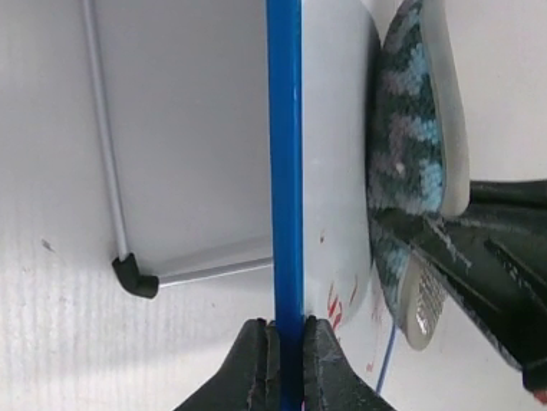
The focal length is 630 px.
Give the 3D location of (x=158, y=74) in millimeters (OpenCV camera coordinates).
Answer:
(-49, -56, 277)

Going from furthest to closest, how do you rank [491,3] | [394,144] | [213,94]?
[491,3]
[213,94]
[394,144]

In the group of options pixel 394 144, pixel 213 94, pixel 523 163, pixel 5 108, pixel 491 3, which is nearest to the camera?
pixel 394 144

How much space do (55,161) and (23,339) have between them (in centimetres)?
8.0

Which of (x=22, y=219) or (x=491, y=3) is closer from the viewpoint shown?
(x=22, y=219)

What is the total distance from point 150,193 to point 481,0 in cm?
21.5

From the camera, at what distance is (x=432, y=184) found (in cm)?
18.6

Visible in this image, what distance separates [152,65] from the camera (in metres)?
0.274

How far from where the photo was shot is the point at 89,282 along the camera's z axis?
284mm

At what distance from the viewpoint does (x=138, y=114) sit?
27.7cm

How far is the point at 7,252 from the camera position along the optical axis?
264mm

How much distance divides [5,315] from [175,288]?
77mm

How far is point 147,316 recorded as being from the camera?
0.990 feet

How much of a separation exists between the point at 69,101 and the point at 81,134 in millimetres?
14

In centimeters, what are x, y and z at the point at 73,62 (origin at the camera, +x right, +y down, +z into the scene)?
(-8.0, -5.7, 25.9)

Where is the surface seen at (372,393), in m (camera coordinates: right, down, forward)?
(0.015, 0.029, 0.093)

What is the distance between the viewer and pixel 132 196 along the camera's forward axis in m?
0.284

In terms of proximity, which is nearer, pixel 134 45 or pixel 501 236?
pixel 501 236

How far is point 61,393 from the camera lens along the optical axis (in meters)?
0.289

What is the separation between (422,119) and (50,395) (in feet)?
0.698

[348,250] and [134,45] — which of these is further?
[134,45]

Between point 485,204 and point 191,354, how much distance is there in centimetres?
17.9

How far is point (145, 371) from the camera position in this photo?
0.308 m
